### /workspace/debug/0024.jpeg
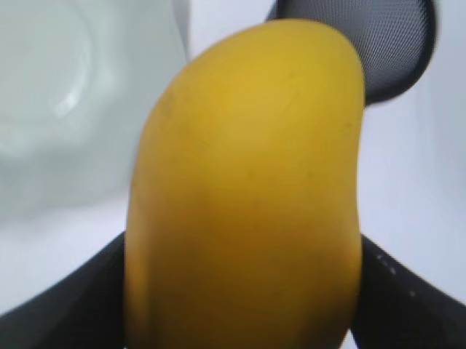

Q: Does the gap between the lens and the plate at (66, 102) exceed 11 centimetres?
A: Yes
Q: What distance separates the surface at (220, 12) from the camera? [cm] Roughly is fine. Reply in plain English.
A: 24 centimetres.
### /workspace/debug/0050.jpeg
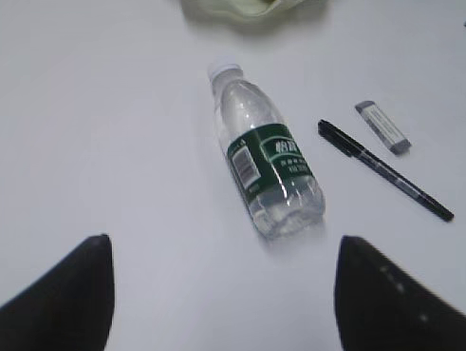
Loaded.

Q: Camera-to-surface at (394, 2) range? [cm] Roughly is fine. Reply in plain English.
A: Roughly 51 centimetres.
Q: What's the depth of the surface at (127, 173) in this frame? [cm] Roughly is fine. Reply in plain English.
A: Somewhere near 41 centimetres.
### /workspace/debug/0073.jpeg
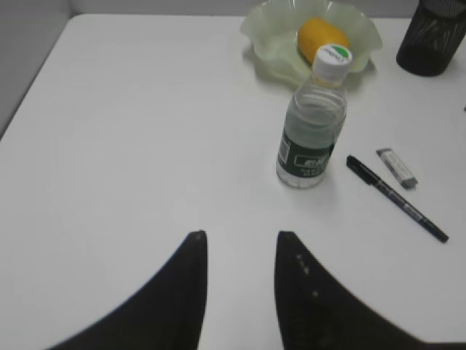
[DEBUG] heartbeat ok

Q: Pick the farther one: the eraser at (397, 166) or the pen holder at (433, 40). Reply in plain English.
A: The pen holder is further away.
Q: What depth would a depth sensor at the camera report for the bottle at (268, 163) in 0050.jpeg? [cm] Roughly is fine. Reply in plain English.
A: About 35 centimetres.
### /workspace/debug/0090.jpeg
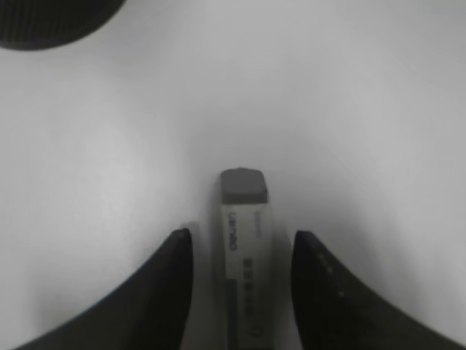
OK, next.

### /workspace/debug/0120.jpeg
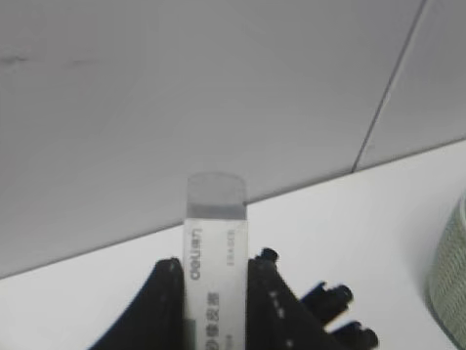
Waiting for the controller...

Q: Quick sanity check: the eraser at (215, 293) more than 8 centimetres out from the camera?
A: Yes
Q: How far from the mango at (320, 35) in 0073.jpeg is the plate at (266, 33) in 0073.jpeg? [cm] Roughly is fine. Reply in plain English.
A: The distance is about 9 centimetres.
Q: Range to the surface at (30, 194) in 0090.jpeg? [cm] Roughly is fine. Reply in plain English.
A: Close to 12 centimetres.
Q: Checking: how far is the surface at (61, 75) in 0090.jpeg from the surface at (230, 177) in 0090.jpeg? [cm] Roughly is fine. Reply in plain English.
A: That's roughly 7 centimetres.
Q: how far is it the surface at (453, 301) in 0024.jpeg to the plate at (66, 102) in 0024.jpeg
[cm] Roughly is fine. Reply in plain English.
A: It's about 21 centimetres.
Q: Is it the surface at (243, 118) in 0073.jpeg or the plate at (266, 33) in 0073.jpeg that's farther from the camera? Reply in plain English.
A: The plate at (266, 33) in 0073.jpeg is the more distant one.
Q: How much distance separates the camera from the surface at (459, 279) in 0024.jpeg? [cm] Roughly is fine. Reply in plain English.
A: The depth is 26 centimetres.
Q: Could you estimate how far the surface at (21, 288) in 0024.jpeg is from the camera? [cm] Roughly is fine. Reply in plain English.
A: Roughly 21 centimetres from the viewpoint.
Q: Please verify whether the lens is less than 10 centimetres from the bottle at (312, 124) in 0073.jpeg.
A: No
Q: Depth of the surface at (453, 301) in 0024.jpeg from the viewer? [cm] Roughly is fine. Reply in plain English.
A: About 8 centimetres from the camera.
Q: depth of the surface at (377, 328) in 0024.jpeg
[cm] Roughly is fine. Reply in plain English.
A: The depth is 9 centimetres.
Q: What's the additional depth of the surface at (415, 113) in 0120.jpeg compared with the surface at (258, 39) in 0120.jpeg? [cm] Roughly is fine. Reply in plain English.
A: 12 centimetres.
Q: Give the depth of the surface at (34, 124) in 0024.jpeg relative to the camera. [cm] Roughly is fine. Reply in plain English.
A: Estimated at 21 centimetres.
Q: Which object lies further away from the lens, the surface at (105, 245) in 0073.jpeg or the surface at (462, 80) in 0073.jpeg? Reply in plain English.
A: The surface at (462, 80) in 0073.jpeg is farther.
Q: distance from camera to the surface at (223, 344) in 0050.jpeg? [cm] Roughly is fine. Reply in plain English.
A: Approximately 35 centimetres.
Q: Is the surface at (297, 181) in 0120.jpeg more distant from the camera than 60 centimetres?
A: No
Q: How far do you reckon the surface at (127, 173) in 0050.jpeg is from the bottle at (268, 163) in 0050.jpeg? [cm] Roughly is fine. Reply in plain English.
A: Close to 14 centimetres.
